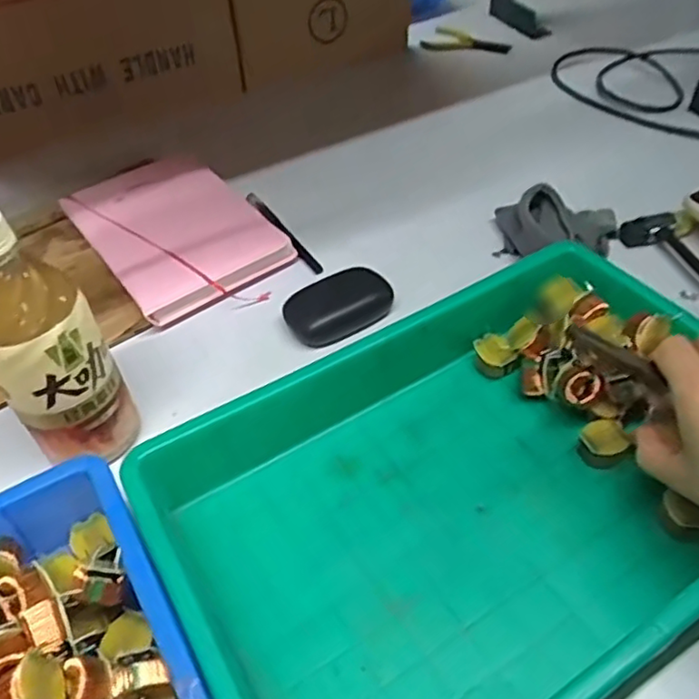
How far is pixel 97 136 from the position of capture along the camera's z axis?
2.528 feet

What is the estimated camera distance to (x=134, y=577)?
1.066 feet

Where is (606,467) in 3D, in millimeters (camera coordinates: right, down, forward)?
(167, 77, 413)

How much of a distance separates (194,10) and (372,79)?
24.0 centimetres

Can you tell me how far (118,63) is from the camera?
2.449 ft

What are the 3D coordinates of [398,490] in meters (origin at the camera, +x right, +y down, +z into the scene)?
(0.033, 0.093, 0.418)

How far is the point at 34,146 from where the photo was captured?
2.467ft

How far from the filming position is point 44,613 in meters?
0.308

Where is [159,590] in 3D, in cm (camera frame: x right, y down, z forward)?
(-9.5, 12.1, 31.9)

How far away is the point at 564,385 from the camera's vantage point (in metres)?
0.429

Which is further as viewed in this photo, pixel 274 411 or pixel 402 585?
pixel 274 411

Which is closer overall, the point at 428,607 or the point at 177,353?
the point at 428,607

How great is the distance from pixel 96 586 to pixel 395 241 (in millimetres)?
412

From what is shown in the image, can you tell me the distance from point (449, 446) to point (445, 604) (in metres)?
0.111

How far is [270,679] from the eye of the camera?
1.102 feet

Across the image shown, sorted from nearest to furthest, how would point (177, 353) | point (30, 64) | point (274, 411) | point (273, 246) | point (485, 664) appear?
point (485, 664), point (274, 411), point (177, 353), point (273, 246), point (30, 64)

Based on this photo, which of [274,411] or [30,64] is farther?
[30,64]

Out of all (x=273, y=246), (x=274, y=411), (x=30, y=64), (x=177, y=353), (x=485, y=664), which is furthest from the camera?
(x=30, y=64)

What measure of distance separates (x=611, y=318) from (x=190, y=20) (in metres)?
0.591

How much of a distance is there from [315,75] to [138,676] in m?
0.766

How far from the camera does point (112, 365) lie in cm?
41.8

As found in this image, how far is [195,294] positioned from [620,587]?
37.7 cm

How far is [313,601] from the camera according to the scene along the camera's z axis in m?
0.369
